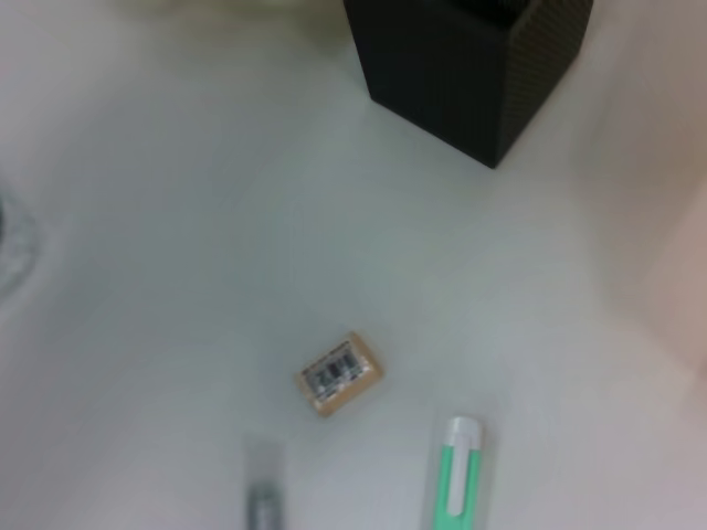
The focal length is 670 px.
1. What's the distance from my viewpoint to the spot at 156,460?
0.295 metres.
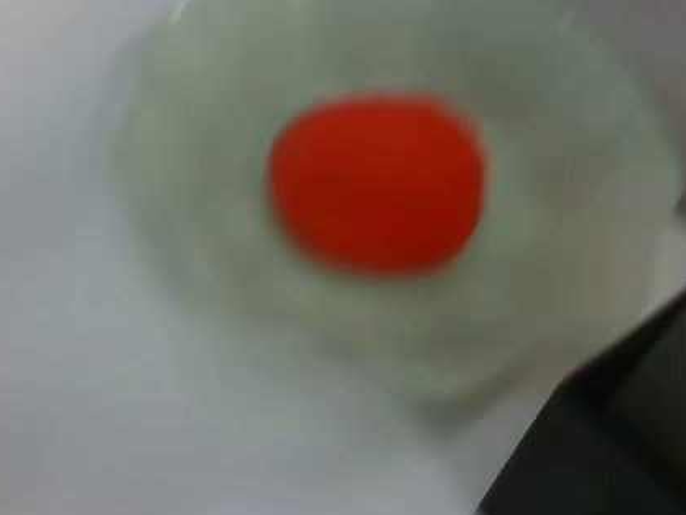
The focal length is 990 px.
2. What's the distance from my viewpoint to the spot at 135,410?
0.365 metres.
